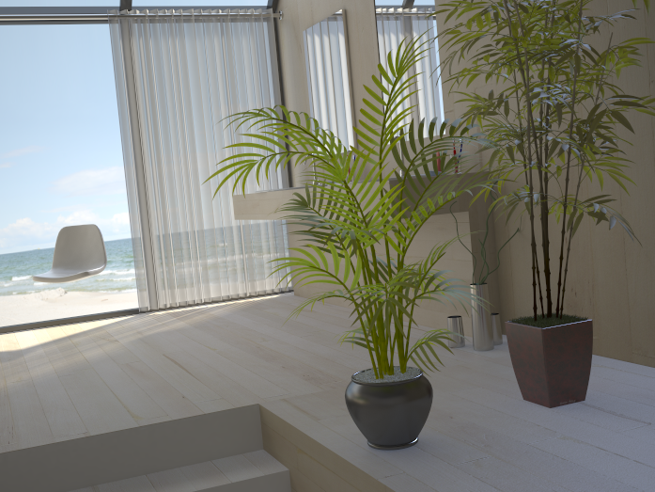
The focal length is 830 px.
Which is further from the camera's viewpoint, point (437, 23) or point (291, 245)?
point (291, 245)

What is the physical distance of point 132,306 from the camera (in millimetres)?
15822

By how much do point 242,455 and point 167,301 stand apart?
9.70 feet

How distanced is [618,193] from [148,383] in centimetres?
207

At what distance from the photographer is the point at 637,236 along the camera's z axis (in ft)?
10.1

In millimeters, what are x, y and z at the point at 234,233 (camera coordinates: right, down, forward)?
(-679, -89, 6047)

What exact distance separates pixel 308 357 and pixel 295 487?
42.1 inches

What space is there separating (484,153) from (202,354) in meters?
1.69

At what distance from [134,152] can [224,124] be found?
678mm

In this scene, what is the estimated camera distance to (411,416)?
235 centimetres

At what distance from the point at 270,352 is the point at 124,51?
273 cm

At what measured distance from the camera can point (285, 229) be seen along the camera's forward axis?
20.3ft

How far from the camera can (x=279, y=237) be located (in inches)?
242

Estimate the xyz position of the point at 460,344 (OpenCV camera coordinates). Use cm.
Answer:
(60, 44, 375)

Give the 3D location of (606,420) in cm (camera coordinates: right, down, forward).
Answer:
(83, 52, 251)

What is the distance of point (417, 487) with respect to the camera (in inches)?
82.7

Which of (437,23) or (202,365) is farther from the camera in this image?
(437,23)

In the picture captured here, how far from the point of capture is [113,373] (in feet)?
12.6

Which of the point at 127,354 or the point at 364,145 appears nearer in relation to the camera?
the point at 364,145

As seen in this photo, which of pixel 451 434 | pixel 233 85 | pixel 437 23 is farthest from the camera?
pixel 233 85

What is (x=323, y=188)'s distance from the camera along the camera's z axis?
7.43 feet

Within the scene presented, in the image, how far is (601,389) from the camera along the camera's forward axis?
285cm

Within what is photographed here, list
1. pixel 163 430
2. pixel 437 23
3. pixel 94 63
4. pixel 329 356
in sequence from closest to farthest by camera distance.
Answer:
1. pixel 163 430
2. pixel 329 356
3. pixel 437 23
4. pixel 94 63
